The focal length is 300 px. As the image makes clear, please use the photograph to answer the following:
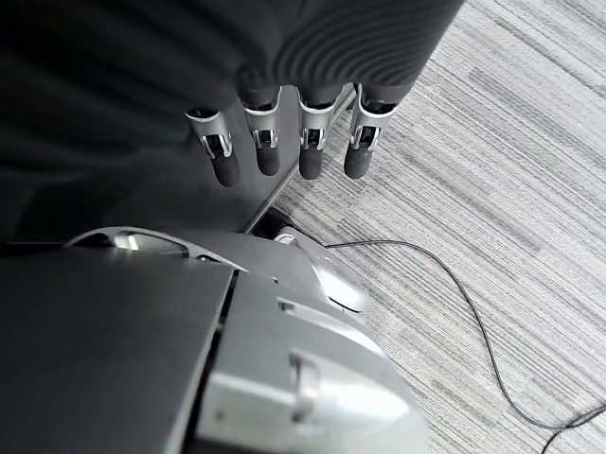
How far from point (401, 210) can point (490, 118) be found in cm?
23.9

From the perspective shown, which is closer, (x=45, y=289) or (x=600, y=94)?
(x=45, y=289)

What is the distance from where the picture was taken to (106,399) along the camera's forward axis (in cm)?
6.6

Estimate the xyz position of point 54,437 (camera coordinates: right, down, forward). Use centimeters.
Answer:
(-4.5, 3.7, 5.6)

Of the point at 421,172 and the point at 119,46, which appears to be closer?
the point at 119,46

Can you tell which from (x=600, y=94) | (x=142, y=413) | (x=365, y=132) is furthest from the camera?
(x=600, y=94)

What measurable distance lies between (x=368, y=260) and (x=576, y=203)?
396 mm

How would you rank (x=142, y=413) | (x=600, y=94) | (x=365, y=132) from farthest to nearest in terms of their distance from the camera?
(x=600, y=94) > (x=365, y=132) > (x=142, y=413)

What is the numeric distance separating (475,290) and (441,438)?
0.908ft

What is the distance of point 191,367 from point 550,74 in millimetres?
791

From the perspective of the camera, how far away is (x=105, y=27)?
2.86 inches

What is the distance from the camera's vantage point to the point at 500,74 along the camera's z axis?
56.6 centimetres

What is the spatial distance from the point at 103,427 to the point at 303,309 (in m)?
0.074

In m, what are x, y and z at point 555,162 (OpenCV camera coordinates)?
(0.496, -0.148, 0.557)

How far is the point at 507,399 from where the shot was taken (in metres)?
0.546

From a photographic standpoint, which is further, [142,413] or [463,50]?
[463,50]

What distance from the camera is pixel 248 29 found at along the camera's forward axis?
66 millimetres

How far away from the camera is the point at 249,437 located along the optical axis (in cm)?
7.6

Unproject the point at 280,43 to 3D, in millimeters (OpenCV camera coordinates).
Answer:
(-2, -47, 71)

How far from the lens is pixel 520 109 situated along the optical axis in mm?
563

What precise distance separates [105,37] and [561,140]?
749 mm

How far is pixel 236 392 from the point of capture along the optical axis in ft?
0.260

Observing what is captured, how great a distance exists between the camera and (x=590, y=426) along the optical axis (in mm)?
536
